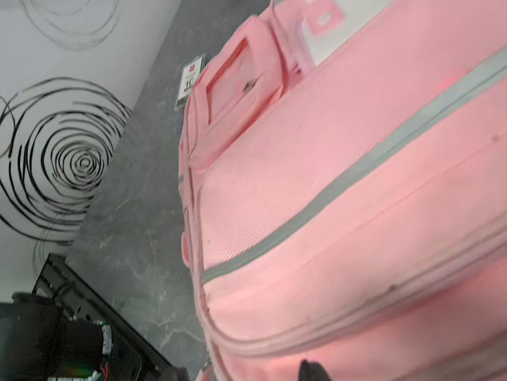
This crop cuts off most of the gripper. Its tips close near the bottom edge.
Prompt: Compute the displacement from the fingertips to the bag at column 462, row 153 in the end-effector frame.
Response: Estimate: 8.8 centimeters to the right, 3.8 centimeters up and 6.2 centimeters forward.

